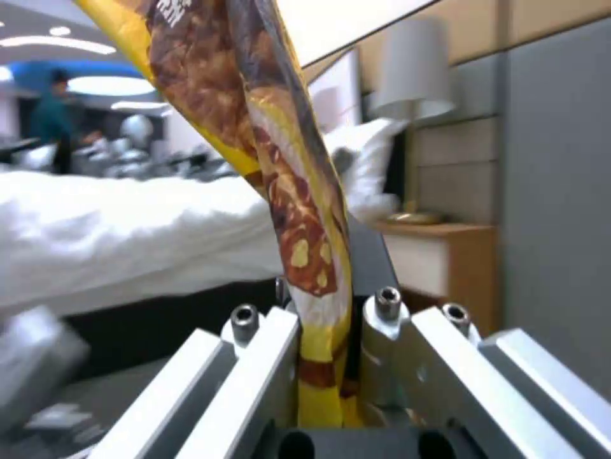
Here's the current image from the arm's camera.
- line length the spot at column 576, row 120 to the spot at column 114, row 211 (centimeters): 131.4
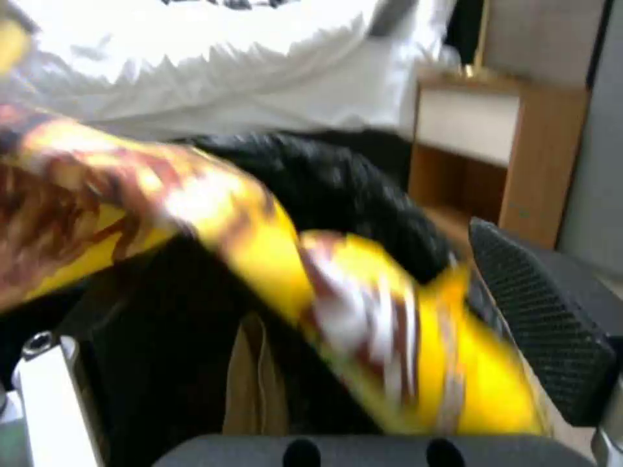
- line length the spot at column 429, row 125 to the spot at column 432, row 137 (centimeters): 3.4
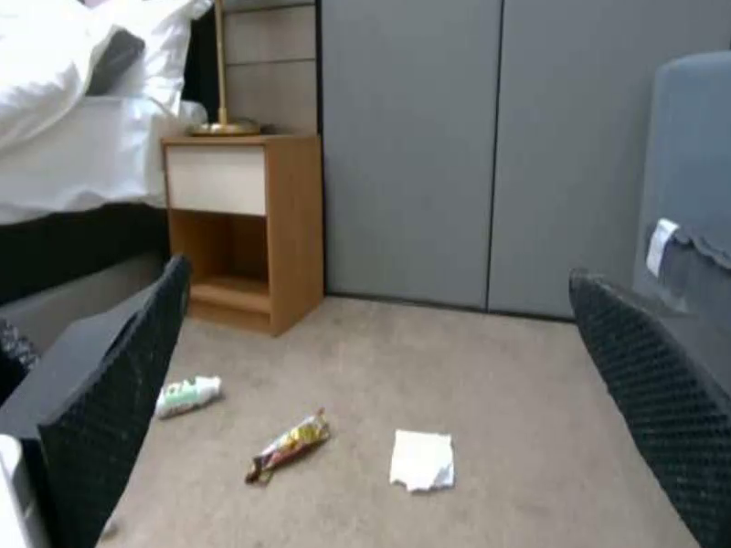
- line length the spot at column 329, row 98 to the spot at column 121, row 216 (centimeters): 68.3
